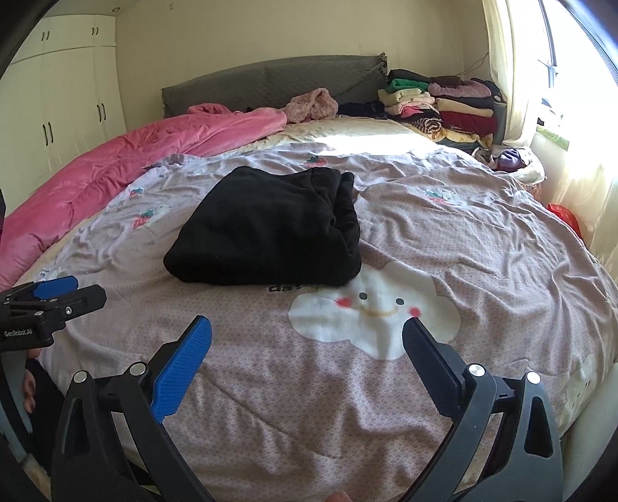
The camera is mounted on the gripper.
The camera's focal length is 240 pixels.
Where along the depth axis is the rumpled pink duvet seen at (134, 154), counting from the camera, in cm? -> 73.1 cm
Where along the depth axis is the surface at (312, 338), counting from the camera, in cm? -> 17.9 cm
Where along the depth axis is the black garment seen at (270, 232), counting from the camera, in cm? -> 22.3 cm
Where along the depth axis is the grey headboard seen at (270, 81), counting from the camera, in cm? -> 167.4 cm
Where along the depth axis is the mauve patterned bedspread seen at (483, 239), counting from the camera, in cm? -> 25.0 cm
Where along the depth axis is the surface at (313, 131), counting from the camera, in cm? -> 108.1 cm
Where along the depth axis is the surface at (112, 261), counting from the camera, in cm? -> 28.4 cm
What's the distance from my viewpoint to the surface at (375, 126), in cm? -> 116.0 cm
